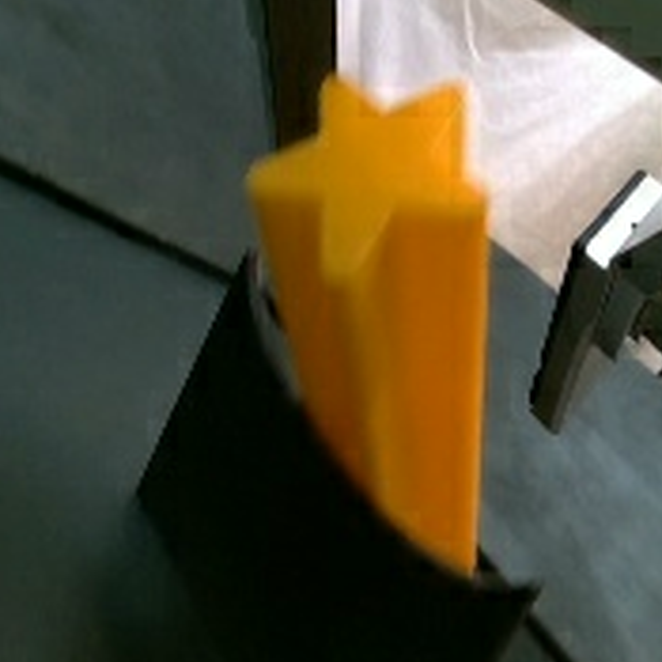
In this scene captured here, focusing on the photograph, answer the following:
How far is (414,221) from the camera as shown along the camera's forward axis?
4.82 inches

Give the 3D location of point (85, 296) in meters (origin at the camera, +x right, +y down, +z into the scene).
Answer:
(-0.120, -0.012, 0.300)

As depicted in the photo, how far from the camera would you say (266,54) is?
14.5cm

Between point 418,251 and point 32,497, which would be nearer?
point 418,251

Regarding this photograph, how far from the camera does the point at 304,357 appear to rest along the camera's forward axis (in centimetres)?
15.0

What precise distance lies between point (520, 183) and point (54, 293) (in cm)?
49.5

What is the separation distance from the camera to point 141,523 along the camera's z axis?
0.198 m

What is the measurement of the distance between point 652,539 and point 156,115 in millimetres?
398

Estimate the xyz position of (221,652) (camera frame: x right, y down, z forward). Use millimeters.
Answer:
(-32, 72, 176)

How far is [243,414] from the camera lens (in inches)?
7.30

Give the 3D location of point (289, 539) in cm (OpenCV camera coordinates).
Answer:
(-1.2, 4.4, 16.8)

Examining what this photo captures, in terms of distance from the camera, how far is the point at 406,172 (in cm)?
12.8

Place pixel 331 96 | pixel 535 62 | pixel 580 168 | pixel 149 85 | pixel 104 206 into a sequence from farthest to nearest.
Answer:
pixel 535 62 → pixel 580 168 → pixel 149 85 → pixel 104 206 → pixel 331 96

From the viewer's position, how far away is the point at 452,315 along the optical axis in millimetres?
132

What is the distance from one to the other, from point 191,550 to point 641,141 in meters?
0.547

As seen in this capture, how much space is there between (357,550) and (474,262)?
0.066m

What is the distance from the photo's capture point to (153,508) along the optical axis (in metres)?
0.203

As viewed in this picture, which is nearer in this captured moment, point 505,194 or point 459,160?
point 459,160

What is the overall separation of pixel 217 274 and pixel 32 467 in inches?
11.51

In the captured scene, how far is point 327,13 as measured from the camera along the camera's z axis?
14.9 centimetres

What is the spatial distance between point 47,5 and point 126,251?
117 millimetres

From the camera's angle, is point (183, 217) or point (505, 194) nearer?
point (183, 217)

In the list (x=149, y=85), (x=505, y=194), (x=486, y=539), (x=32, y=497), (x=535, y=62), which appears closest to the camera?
(x=32, y=497)
